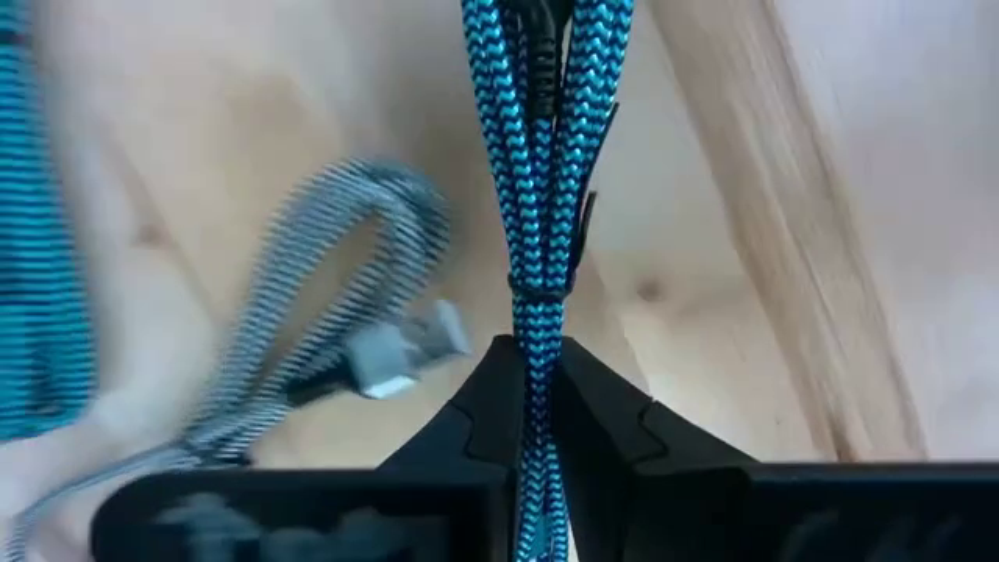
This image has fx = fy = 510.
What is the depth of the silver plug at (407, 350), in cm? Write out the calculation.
True span ≈ 2.7 cm
Opposite edges: (352, 371), (462, 330)
Apparent span = sqrt((462 - 352)^2 + (371 - 330)^2) = 117 px
Distance = focal length * true span / apparent span = 510 * 2.7 / 117 = 11.8 cm
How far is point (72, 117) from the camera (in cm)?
11.7
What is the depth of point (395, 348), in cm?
11.6
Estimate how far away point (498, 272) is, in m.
0.127
